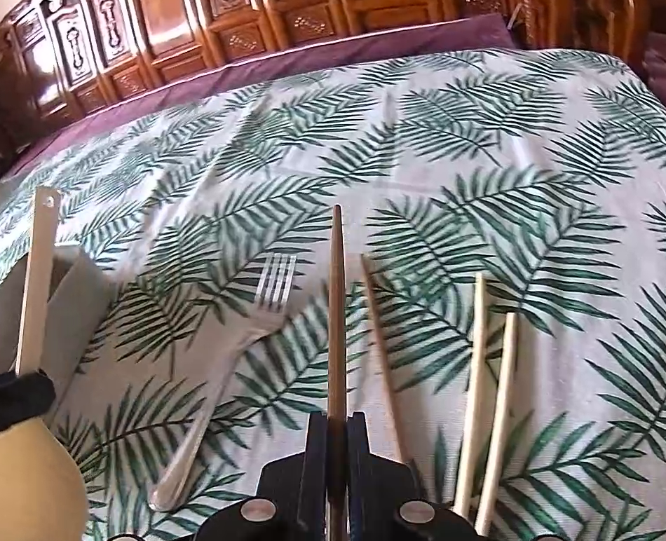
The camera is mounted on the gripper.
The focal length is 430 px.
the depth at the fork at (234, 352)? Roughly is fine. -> 26 cm
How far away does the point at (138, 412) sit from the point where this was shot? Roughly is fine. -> 25 cm
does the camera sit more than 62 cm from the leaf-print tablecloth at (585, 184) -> No
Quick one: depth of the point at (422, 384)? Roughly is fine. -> 21 cm
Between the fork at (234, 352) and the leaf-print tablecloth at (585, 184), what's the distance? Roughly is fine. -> 28 cm
